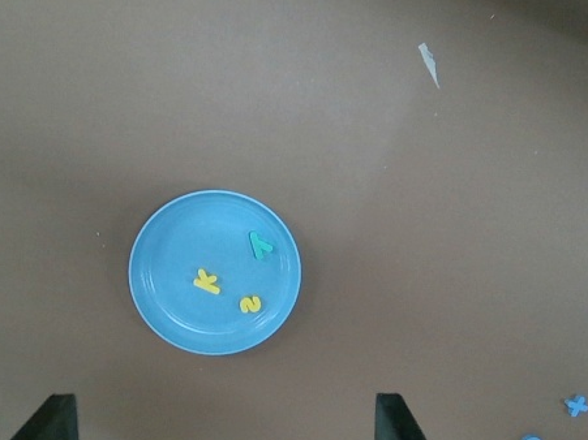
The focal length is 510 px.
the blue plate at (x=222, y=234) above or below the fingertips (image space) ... above
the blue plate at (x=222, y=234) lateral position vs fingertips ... left: 34 mm
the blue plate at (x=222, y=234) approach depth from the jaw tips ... 434 mm
